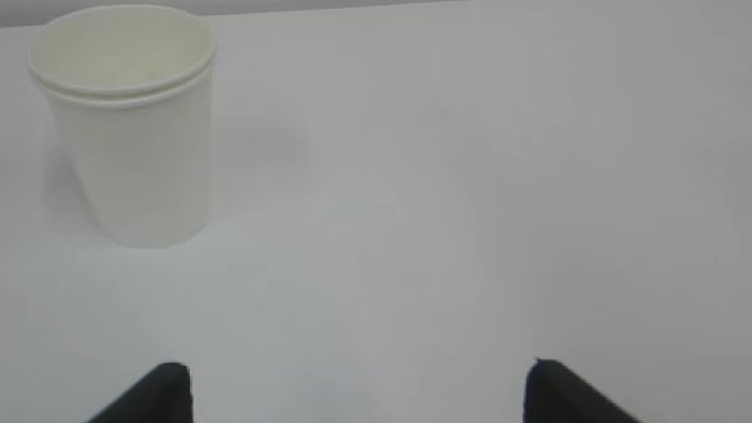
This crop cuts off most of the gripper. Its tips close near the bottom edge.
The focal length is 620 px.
shift to point the fingers at the paper cup seen at (x=131, y=127) ... Left by 85 mm, then up by 29 mm
end effector to the paper cup seen at (x=131, y=127) axial ... 133 mm
